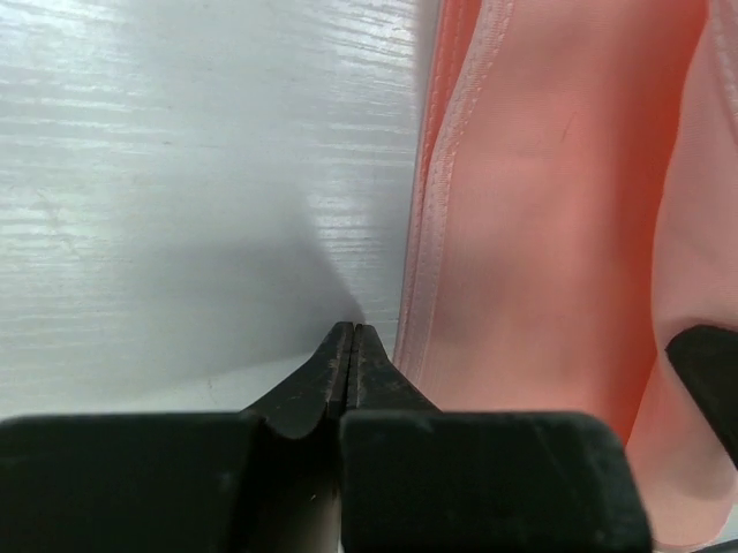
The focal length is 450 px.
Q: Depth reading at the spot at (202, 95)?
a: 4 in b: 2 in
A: a: 4 in
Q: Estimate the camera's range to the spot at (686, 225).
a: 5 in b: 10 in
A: a: 5 in
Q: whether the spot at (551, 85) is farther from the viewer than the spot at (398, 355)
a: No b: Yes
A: a: No
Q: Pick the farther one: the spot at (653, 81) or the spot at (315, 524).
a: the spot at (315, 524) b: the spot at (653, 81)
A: b: the spot at (653, 81)
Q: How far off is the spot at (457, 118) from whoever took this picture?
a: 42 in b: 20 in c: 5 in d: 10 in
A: c: 5 in
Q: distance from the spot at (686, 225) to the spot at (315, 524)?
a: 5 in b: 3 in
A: a: 5 in
